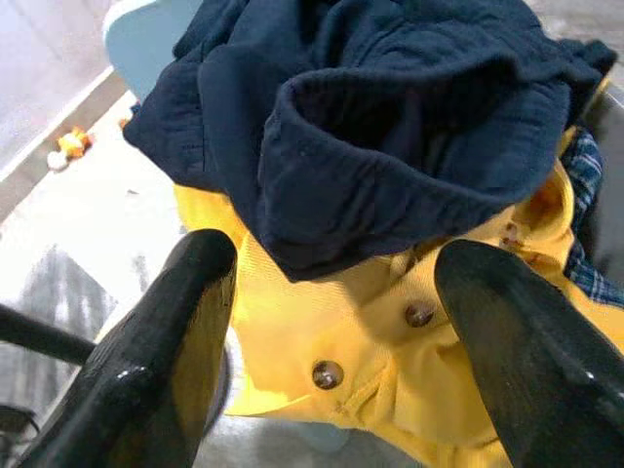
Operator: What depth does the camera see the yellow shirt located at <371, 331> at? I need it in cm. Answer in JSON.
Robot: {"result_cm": 16.9}
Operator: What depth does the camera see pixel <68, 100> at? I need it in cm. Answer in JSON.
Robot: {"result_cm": 112.3}
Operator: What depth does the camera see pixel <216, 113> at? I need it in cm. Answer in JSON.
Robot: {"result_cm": 13.1}
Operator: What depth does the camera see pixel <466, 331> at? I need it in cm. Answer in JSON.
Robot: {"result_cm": 8.8}
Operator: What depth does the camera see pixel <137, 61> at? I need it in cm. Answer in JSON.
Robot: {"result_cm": 36.2}
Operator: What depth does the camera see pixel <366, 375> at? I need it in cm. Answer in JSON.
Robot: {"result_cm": 17.5}
